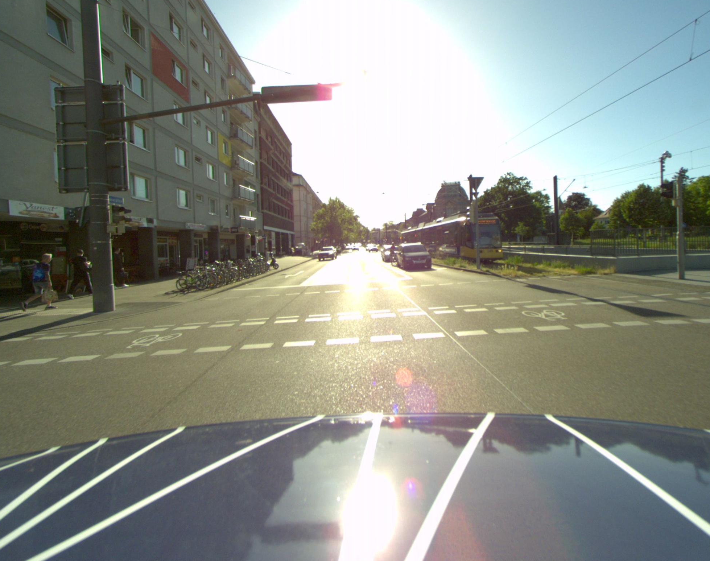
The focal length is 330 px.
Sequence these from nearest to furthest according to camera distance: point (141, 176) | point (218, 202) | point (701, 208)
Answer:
point (141, 176) < point (218, 202) < point (701, 208)

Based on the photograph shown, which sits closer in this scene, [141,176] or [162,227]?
[141,176]

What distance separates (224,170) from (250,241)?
11104 millimetres

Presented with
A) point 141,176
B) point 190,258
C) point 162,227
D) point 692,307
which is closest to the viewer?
point 692,307

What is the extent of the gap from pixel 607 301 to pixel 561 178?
25141mm

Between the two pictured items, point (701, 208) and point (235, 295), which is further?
point (701, 208)

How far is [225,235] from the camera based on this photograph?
35.3m

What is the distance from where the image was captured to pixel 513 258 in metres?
18.9

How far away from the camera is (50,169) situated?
1302 cm

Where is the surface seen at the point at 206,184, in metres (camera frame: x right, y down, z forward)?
(-11.23, -7.40, 25.60)

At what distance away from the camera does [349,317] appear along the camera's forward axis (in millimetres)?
8076

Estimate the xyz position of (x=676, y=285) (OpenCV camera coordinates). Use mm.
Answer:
(9893, 169, 9482)

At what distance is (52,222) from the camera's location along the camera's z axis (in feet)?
48.1

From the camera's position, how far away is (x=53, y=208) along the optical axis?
13.2 metres

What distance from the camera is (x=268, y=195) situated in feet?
140

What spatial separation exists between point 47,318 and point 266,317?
6.69 m

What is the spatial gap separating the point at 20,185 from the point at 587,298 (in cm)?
1836

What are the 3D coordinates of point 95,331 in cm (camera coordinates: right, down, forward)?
(-629, 118, 876)

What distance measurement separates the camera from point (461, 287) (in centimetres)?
1175

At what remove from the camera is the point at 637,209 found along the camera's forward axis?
3684 centimetres

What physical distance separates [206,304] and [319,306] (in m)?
4.50

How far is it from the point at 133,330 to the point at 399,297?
275 inches

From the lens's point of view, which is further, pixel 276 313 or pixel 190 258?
pixel 190 258
